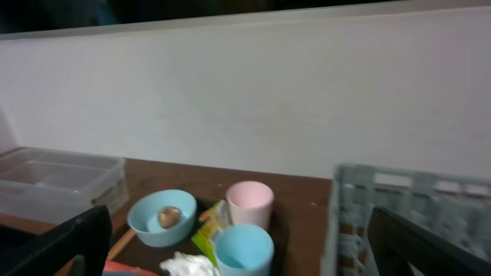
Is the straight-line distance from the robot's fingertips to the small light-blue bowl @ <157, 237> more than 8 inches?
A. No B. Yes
B. Yes

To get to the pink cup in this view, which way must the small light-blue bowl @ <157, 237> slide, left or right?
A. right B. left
A. right

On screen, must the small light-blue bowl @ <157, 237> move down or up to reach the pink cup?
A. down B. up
B. up

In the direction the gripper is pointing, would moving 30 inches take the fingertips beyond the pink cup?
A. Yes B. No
A. Yes

